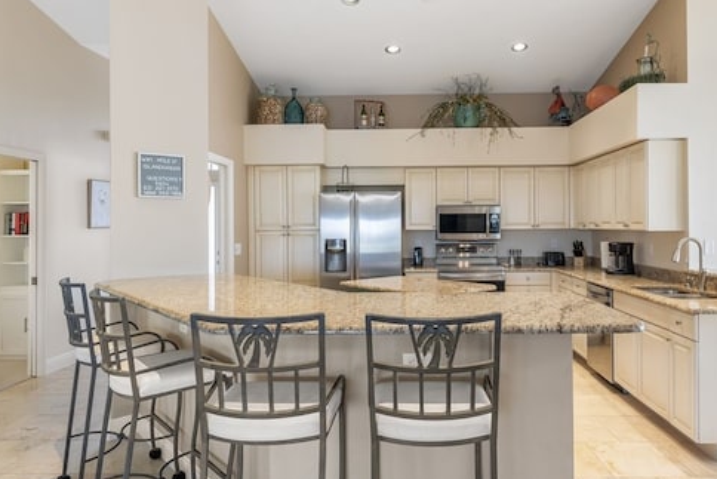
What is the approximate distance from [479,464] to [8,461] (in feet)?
9.45

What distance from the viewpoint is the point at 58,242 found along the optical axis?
201 inches

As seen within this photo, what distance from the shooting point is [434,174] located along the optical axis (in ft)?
18.4

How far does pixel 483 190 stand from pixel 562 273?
4.11ft

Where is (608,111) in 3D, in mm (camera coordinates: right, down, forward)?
(2233, -1139, 4250)

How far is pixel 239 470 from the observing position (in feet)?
7.02

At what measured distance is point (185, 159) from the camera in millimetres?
3526

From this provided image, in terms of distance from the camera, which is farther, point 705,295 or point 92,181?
point 92,181

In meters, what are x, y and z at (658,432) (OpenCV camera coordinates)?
(2.02, 1.29, 3.24)

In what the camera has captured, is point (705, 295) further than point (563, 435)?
Yes

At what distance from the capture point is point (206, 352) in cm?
244

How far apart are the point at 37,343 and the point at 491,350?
4612mm

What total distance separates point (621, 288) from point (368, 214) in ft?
8.24

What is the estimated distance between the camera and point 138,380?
2.19 meters

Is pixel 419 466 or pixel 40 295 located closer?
pixel 419 466

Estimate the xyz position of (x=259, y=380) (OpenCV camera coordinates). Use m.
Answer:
(-0.40, 0.58, 2.11)

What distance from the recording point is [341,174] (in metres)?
5.73

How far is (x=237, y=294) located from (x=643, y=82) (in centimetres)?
349

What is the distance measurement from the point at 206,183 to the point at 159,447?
1750 mm

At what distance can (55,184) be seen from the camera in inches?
200

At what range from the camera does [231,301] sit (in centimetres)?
229

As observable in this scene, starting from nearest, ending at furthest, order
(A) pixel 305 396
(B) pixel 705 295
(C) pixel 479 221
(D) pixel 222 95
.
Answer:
1. (A) pixel 305 396
2. (B) pixel 705 295
3. (D) pixel 222 95
4. (C) pixel 479 221

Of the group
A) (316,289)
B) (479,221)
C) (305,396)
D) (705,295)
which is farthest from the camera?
(479,221)
